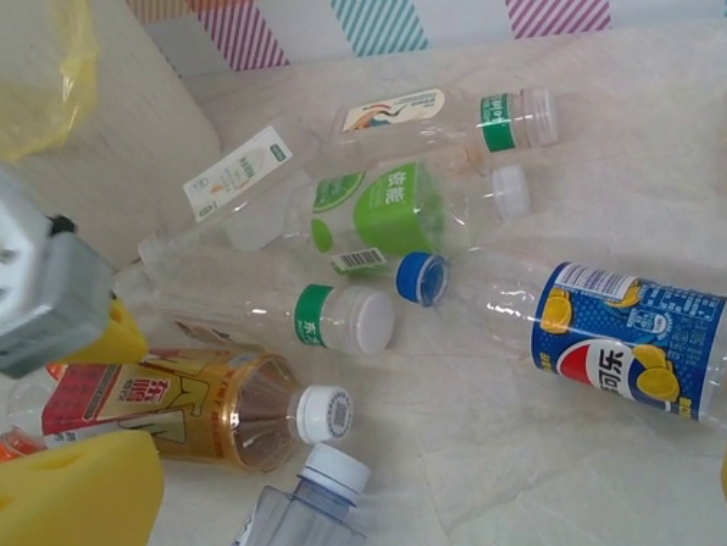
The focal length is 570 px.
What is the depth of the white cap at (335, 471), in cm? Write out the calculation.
Real span ≈ 3.1 cm
Opposite edges: (309, 457), (365, 487)
Span in the image = sqrt((365 - 309)^2 + (487 - 457)^2) = 64 px
Distance from the camera = focal length * real span / span in the image = 570 * 3.1 / 64 = 27.6 cm
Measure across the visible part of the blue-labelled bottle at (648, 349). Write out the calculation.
Real span ≈ 5.2 cm
Opposite edges: (638, 401), (662, 285)
Span in the image = sqrt((662 - 638)^2 + (401 - 285)^2) = 118 px
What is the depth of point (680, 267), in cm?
32.1
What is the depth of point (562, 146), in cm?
41.2
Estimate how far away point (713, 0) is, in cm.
44.3
